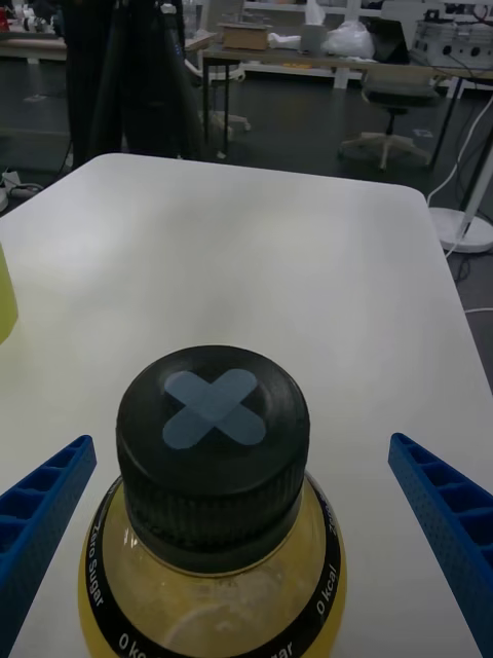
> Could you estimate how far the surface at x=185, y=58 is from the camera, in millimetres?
Around 1119 millimetres
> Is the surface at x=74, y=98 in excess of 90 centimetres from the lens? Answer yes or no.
Yes
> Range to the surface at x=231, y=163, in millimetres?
Around 3015 millimetres
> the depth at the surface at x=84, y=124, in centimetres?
Around 134.2 centimetres
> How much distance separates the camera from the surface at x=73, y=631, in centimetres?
Around 20.5 centimetres
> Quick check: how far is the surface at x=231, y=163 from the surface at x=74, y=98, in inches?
Around 72.2 inches
